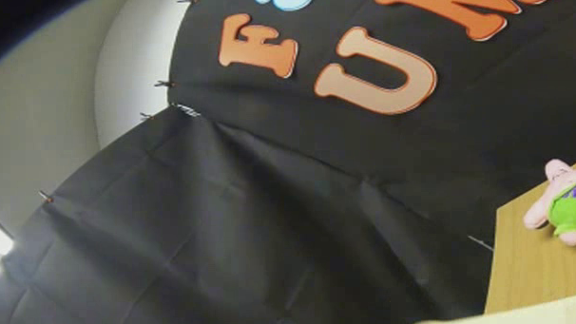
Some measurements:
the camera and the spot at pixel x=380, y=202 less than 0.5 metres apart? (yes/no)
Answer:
no
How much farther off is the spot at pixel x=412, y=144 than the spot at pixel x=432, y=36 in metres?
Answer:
0.167
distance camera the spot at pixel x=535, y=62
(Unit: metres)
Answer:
0.349
